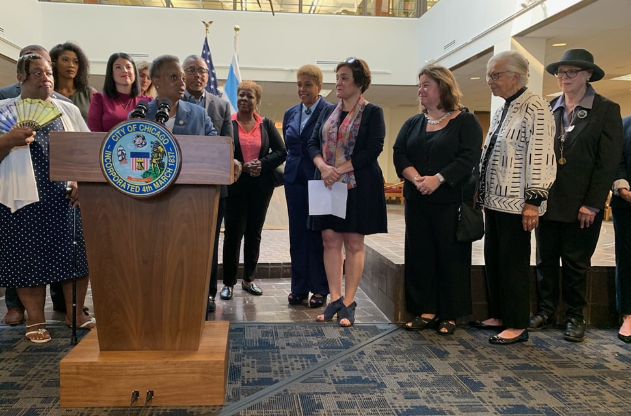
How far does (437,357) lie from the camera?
2494 mm

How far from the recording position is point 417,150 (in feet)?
9.39

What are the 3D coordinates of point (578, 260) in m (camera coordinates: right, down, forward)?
(1.54, 0.31, 2.83)

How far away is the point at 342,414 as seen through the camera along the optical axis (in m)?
1.88

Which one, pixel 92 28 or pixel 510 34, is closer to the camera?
pixel 510 34

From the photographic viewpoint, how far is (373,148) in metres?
2.88

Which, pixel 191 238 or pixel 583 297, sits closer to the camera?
pixel 191 238

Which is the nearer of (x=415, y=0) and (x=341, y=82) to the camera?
(x=341, y=82)

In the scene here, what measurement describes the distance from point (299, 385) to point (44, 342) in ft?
4.73

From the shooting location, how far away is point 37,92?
2533 mm

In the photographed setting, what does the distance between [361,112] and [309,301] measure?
138 centimetres

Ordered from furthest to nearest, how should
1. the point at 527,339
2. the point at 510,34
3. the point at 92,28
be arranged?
1. the point at 92,28
2. the point at 510,34
3. the point at 527,339

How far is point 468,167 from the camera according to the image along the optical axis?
2717 mm

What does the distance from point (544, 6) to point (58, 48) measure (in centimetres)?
546

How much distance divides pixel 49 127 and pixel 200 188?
1.23m

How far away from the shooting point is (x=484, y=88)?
437 inches

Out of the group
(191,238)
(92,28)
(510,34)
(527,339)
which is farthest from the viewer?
(92,28)

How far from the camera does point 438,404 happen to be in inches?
77.9

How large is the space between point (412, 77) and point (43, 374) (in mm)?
9486

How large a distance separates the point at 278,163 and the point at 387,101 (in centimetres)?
1016

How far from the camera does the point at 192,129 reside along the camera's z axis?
94.3 inches

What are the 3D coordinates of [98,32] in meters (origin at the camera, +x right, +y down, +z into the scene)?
(-4.19, -3.38, 9.35)

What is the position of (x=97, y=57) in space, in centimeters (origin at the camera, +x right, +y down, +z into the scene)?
(-419, -290, 934)
